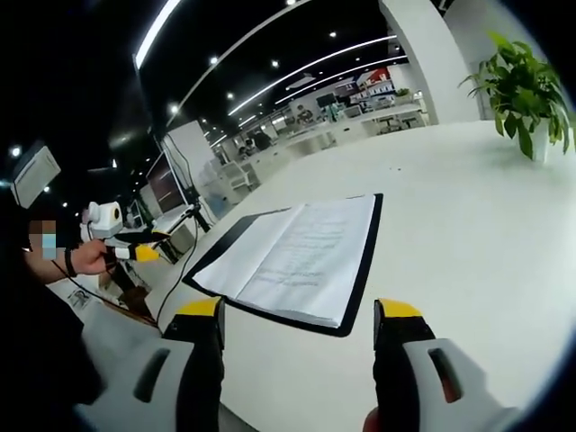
<question>Compare the depth of the surface at (164,126) and the surface at (235,223); which is closer to the camera?
a: the surface at (235,223)
b: the surface at (164,126)</question>
<answer>a</answer>
<question>depth from camera for the surface at (431,138)
a: 1.161 meters
b: 0.565 meters</question>
<answer>b</answer>
<question>What's the camera depth reading for the surface at (323,229)?
a: 0.236 meters
b: 0.364 meters
c: 0.864 meters
d: 0.561 meters</question>
<answer>b</answer>
<question>Looking at this photo, would you say the surface at (355,254) is nearer to the camera than the surface at (347,100)?
a: Yes
b: No</question>
<answer>a</answer>
<question>Can you tell how far the surface at (166,163) is from the camera?
a: 0.569 meters
b: 0.262 meters</question>
<answer>a</answer>
